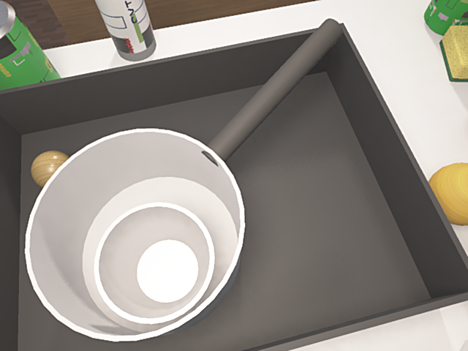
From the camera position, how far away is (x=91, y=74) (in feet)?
1.183

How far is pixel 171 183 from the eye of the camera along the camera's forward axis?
38.1cm

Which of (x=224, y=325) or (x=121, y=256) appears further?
(x=224, y=325)

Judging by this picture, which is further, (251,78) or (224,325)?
(251,78)

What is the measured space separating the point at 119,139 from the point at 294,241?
199 millimetres

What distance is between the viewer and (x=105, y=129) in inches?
16.41

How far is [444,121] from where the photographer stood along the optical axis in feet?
1.368

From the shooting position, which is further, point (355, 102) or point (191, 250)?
point (355, 102)

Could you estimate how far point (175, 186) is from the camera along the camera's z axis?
380mm

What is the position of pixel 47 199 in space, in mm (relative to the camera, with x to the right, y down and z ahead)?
(-155, 20, 286)

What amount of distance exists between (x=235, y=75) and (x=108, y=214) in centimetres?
21.6

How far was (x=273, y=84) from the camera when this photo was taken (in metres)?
0.304

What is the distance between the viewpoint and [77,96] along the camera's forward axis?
0.381 meters

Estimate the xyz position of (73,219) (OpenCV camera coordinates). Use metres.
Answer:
(-0.154, 0.042, 0.328)

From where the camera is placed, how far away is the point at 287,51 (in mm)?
398

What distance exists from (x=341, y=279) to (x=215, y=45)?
1.118ft

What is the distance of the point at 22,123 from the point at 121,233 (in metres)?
0.220
